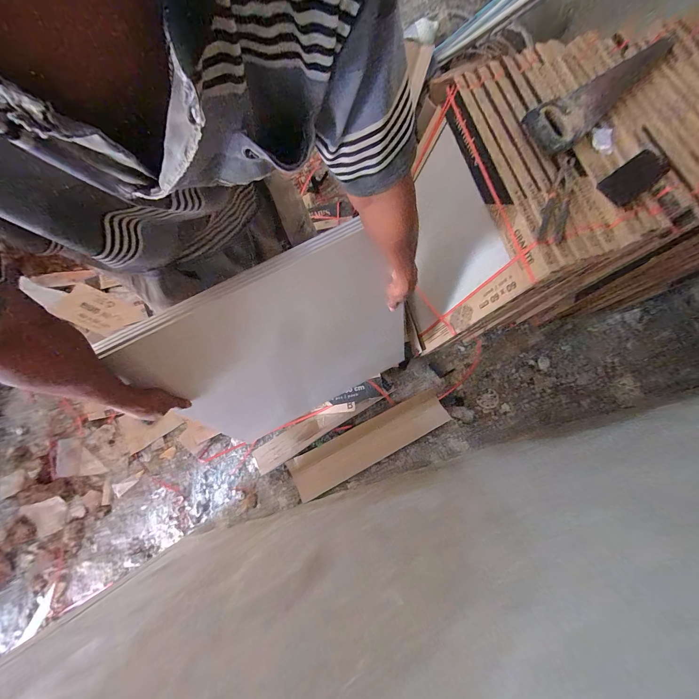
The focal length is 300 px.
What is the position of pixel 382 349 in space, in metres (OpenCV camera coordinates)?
(0.103, -0.001, 0.928)

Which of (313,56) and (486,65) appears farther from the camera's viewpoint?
(486,65)

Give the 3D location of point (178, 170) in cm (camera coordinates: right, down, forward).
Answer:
(-12.1, -12.6, 21.1)

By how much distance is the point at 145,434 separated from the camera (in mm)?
1168

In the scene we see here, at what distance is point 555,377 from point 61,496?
189.9cm

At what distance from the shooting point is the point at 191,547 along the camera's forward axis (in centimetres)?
96.5

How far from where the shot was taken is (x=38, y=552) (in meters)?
1.055

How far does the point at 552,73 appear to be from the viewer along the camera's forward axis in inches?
29.92

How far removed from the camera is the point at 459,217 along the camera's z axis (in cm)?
85.5

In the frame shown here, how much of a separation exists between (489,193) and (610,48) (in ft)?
1.817

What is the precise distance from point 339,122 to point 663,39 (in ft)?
3.980

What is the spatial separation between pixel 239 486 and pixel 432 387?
789 mm

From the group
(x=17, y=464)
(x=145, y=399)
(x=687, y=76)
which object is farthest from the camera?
(x=17, y=464)

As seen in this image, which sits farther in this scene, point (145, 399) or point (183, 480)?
point (183, 480)

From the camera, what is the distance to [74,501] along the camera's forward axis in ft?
3.539

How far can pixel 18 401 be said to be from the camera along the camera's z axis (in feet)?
3.821

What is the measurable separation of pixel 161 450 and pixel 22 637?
684 mm

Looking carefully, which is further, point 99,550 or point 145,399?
point 99,550

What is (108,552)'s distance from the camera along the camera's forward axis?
40.79 inches

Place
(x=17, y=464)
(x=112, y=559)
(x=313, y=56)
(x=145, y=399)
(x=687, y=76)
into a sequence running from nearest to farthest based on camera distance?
1. (x=313, y=56)
2. (x=145, y=399)
3. (x=687, y=76)
4. (x=112, y=559)
5. (x=17, y=464)

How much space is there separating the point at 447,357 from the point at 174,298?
0.965 meters

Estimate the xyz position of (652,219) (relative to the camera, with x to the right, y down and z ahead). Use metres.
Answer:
(0.698, -0.299, 0.687)

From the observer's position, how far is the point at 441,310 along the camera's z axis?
3.227ft
